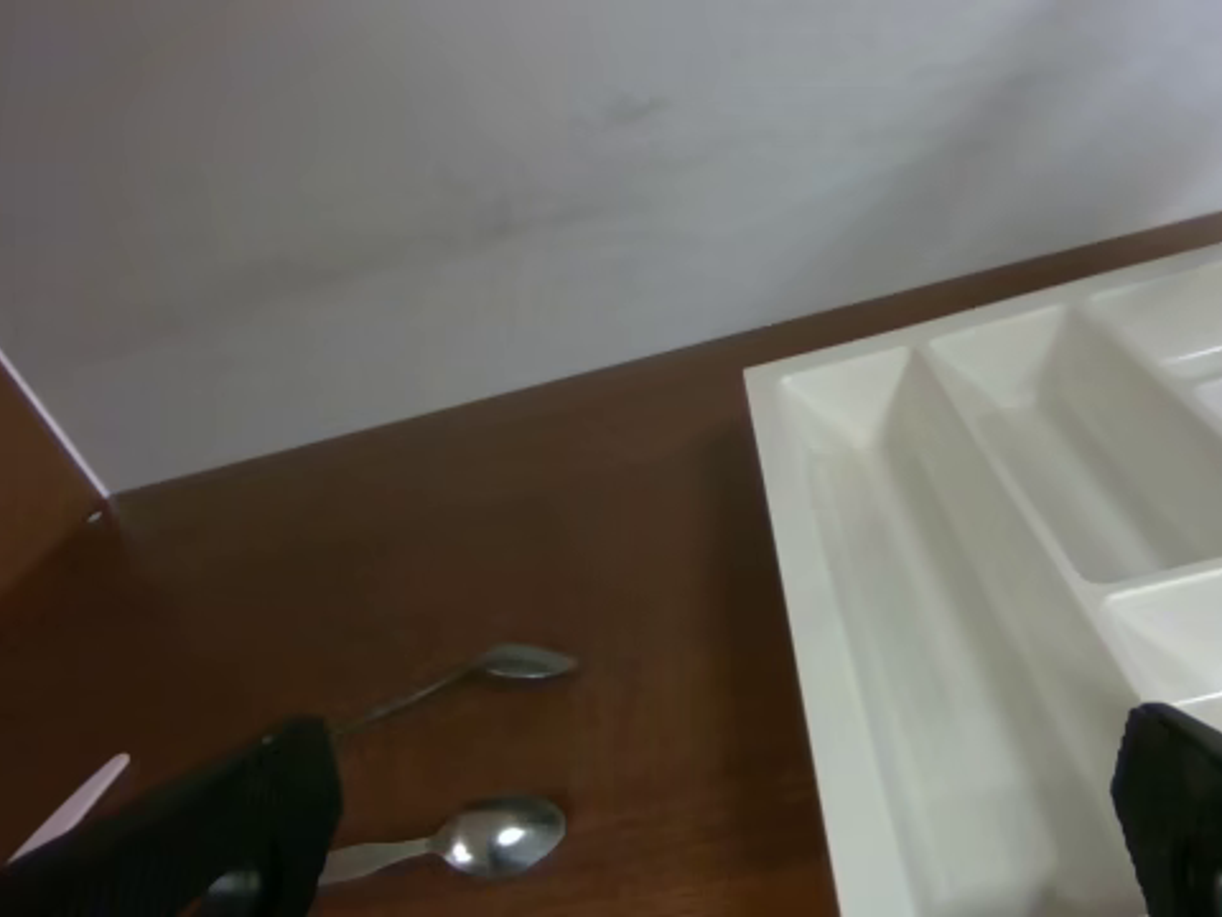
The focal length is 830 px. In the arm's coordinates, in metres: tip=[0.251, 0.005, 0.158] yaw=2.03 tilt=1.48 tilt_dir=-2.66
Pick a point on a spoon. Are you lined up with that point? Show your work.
Spoon: pixel (502, 836)
Where the gripper would land if it went straight down: below the picture
Gap right in the picture ~ -0.120 m
Gap up in the picture ~ 0.109 m
Picture right, in the arm's axes = (cos(yaw), sin(yaw)) = (cos(2.03), sin(2.03)) = (-0.443, 0.896)
Picture up, in the arm's axes = (-sin(yaw), cos(yaw)) = (-0.896, -0.443)
Move = gap right * picture right + gap up * picture up = -0.120 * (-0.443, 0.896) + 0.109 * (-0.896, -0.443) = (-0.045, -0.156) m
New position = tip + move = (0.251, 0.005) + (-0.045, -0.156) = (0.206, -0.151) m
Length of the move = sqrt((-0.045)**2 + (-0.156)**2) = 0.162 m
Lined up (within 0.02 m)? 0.162 >= 0.02, so no
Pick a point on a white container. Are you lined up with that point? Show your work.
White container: pixel (1157, 485)
Where the gripper would land if it went straight down: below the picture
Gap right in the picture ~ 0.148 m
Gap up in the picture ~ 0.234 m
Picture right, in the arm's axes = (cos(yaw), sin(yaw)) = (cos(2.03), sin(2.03)) = (-0.443, 0.896)
Picture up, in the arm's axes = (-sin(yaw), cos(yaw)) = (-0.896, -0.443)
Move = gap right * picture right + gap up * picture up = 0.148 * (-0.443, 0.896) + 0.234 * (-0.896, -0.443) = (-0.275, 0.029) m
New position = tip + move = (0.251, 0.005) + (-0.275, 0.029) = (-0.024, 0.034) m
Length of the move = sqrt((-0.275)**2 + 0.029**2) = 0.277 m
Lined up (within 0.02 m)? 0.277 >= 0.02, so no
